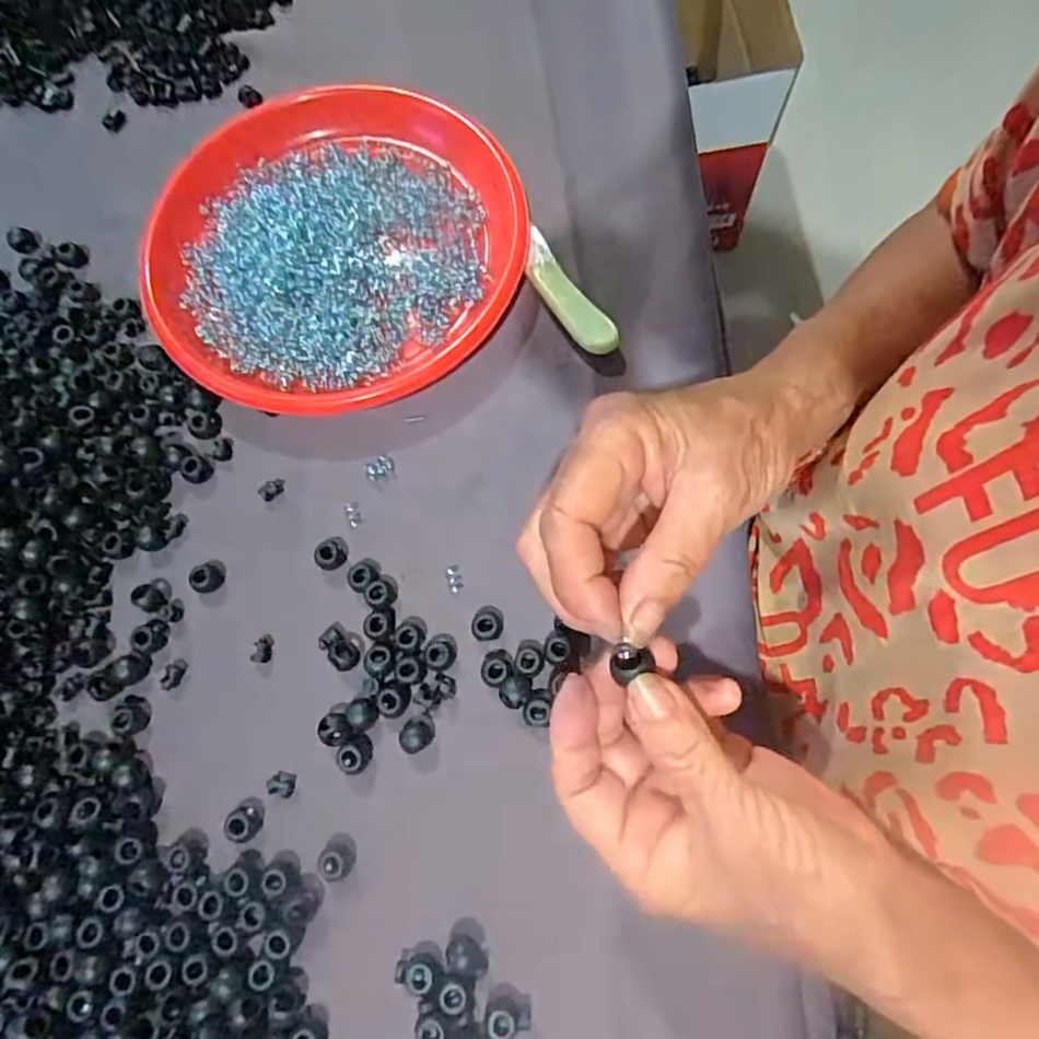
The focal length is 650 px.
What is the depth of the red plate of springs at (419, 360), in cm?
40.2
